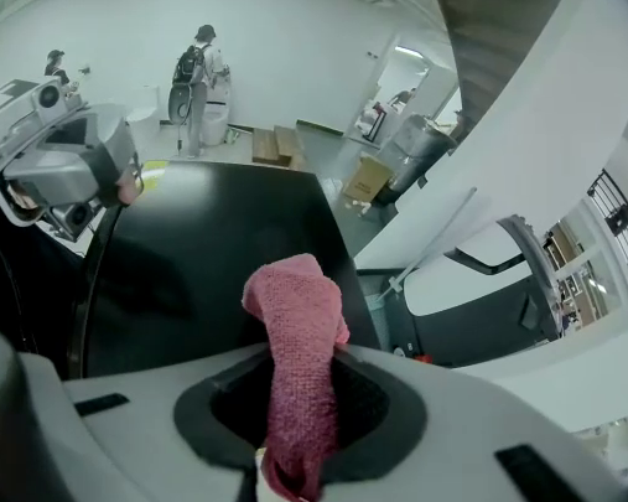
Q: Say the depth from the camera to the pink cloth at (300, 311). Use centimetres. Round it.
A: 10 centimetres
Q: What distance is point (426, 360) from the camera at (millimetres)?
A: 1000 millimetres
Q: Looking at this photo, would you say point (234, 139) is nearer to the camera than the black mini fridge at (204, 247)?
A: No
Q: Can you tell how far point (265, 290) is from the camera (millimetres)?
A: 100 millimetres
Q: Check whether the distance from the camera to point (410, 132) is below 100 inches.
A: Yes
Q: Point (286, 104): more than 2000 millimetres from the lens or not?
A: Yes
